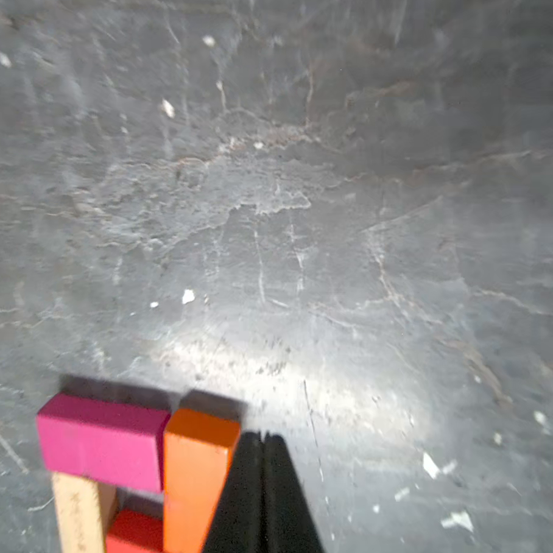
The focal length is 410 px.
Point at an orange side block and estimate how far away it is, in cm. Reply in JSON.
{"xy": [200, 435], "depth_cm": 16.6}
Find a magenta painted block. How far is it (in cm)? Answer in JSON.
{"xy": [98, 438], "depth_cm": 17.4}
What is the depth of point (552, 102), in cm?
11.9
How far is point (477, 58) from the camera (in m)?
0.121
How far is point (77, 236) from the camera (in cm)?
17.2
